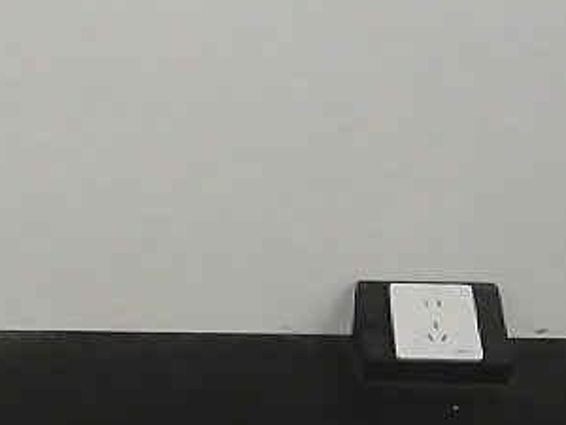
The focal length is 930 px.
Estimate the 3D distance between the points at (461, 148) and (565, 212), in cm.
13.8
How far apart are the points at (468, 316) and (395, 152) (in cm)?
18.3
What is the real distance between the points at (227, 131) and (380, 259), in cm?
21.3
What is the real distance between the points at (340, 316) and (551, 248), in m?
0.232
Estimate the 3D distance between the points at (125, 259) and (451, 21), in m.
0.406
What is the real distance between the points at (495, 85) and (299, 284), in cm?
28.2
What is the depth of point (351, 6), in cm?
87.0
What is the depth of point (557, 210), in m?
0.963
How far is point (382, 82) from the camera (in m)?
0.899
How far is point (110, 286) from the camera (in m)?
1.004
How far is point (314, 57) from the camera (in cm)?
89.2
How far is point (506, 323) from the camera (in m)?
0.997
